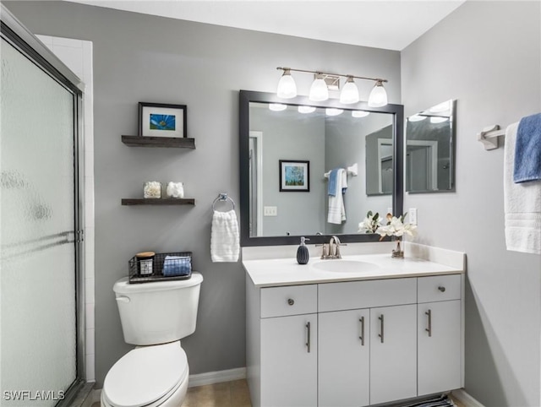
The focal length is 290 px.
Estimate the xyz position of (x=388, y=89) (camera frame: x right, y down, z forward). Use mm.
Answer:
(905, -879, 2189)

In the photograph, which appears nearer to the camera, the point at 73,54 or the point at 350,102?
the point at 73,54

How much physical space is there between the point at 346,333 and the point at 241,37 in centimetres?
194

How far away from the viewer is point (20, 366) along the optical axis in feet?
3.88

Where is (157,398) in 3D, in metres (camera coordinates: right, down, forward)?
(-0.46, 0.79, 1.16)

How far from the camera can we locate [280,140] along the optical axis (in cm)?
197

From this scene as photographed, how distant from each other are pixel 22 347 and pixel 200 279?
82 centimetres

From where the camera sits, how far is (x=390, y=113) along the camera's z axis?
2.17 meters

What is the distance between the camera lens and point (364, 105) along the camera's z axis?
213 cm

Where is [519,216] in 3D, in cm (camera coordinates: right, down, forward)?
(111, 6, 127)

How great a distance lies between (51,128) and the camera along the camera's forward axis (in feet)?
4.71

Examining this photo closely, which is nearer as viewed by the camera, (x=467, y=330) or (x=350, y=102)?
(x=467, y=330)

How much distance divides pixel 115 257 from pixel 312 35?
197 cm

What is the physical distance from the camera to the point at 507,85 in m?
1.43

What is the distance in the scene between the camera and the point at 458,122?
1.72 m

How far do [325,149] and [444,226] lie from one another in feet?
3.02

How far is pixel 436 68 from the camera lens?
1875 mm

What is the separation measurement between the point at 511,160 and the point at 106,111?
216 cm

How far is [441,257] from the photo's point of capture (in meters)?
1.83

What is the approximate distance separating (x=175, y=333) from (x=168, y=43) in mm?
1771
